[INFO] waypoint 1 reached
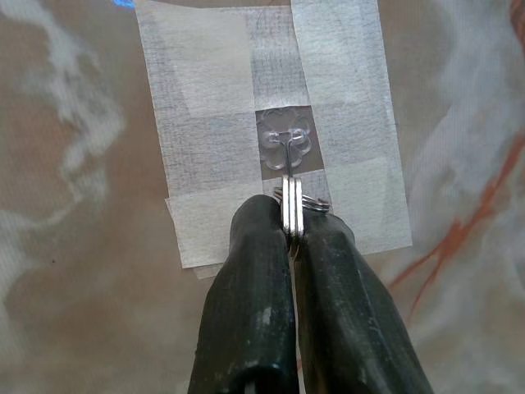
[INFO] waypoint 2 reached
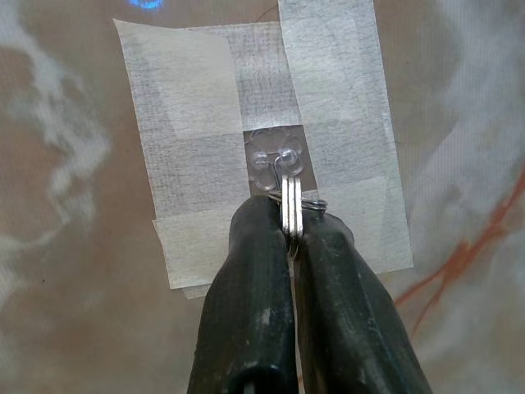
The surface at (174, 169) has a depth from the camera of 117 mm.
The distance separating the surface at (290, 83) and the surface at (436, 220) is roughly 86 mm.
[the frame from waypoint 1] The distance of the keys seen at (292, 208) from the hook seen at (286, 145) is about 44 mm.
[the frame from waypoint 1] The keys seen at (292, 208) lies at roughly 89 mm from the camera.
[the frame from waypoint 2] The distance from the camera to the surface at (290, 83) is 117 mm.
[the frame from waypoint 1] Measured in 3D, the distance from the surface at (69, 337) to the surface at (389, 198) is 139 mm.
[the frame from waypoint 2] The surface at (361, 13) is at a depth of 116 mm.
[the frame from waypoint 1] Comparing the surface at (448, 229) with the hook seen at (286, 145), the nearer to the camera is the hook seen at (286, 145).
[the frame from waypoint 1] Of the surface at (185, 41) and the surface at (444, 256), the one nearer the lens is the surface at (185, 41).
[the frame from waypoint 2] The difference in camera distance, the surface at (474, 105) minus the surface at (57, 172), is 21 mm.
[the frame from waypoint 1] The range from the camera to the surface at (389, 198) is 144 mm.
